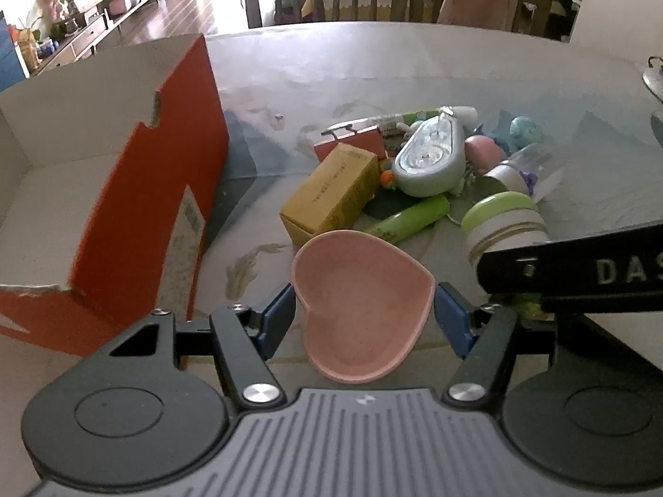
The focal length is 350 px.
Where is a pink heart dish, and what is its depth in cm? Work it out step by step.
Location: (364, 311)
Opposite edges: (291, 280), (419, 337)
Span in pixels = sqrt((419 - 291)**2 + (337 - 280)**2) = 140 px
Real span ~ 6.2 cm
Distance = focal length * real span / span in pixels = 350 * 6.2 / 140 = 15.5 cm
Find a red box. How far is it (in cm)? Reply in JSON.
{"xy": [148, 198], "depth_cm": 15.5}
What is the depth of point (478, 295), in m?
0.21
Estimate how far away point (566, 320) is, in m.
0.08
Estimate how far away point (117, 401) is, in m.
0.05
